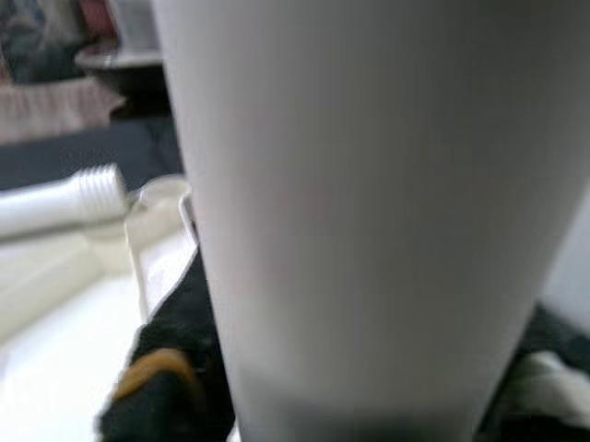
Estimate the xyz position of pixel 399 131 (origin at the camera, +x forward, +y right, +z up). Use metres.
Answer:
(0.039, 0.011, 0.009)

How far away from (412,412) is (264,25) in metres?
0.064

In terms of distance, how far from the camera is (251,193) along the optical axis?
4.6 cm

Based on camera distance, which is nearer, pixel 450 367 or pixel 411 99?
pixel 411 99

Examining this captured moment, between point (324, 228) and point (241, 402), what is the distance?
0.127 ft

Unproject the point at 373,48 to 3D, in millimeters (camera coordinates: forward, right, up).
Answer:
(36, 8, 16)

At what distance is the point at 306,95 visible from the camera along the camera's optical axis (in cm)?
3.9

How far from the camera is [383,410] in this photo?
0.063 m

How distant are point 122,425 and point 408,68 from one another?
0.062 m

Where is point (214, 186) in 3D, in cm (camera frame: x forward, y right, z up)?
(4.9, -1.1, 0.4)

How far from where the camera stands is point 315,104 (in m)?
0.039

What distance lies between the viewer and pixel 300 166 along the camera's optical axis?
0.138 ft

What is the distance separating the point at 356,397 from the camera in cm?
6.1

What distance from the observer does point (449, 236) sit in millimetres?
45

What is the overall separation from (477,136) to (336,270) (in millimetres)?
22

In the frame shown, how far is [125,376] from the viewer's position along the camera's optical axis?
0.061 meters

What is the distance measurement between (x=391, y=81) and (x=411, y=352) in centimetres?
3.9

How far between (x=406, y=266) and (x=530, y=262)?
0.019 meters

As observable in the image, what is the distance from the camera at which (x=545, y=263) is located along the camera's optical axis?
0.053 metres
